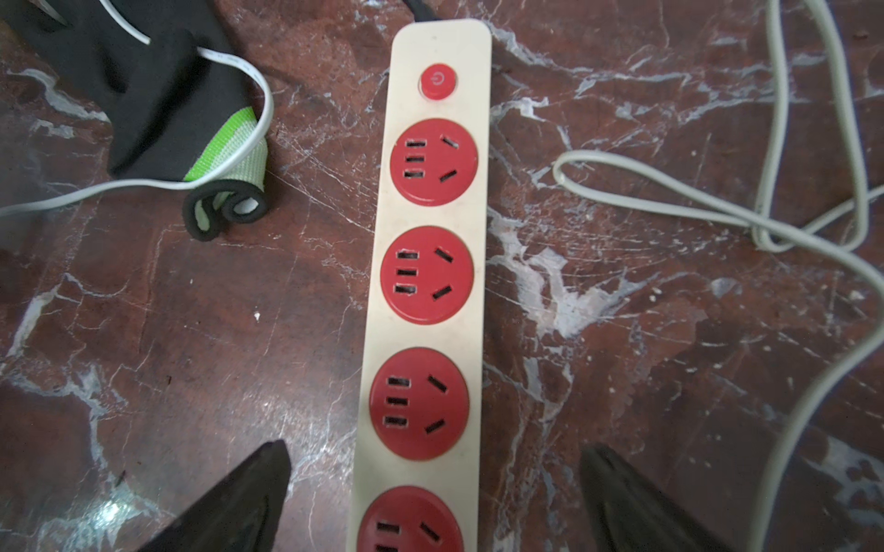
Operator: how far sideways is the black glove at (173, 100) from the tool tip
[centimeters]
Robot: Left 14.5 cm
Operator: I'd like the distance from the camera to the black glove at (173, 100). [centimeters]
Robot: 17.2 cm
